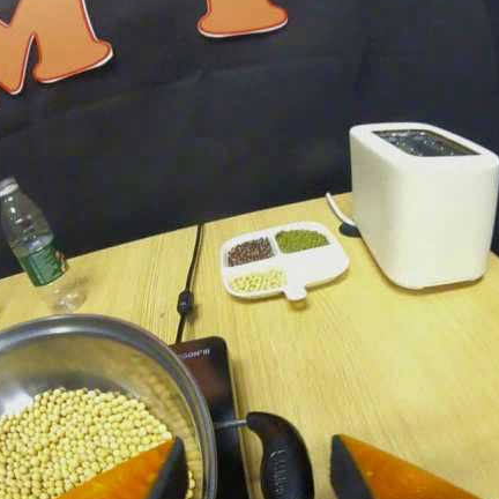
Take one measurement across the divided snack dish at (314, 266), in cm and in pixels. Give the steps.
Real size ≈ 15.5 cm
Opposite edges: (222, 276), (344, 251)
Size in the image = √((344 - 222)² + (276 - 251)²) = 125 px
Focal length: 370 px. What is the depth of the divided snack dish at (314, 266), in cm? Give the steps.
Distance = focal length · real size / size in the image = 370 · 15.5 / 125 = 45.9 cm
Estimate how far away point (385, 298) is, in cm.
37.0
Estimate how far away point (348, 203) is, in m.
0.582
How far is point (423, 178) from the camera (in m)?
0.279
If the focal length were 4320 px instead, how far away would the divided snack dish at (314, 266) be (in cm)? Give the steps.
Distance = focal length · real size / size in the image = 4320 · 15.5 / 125 = 535.7 cm
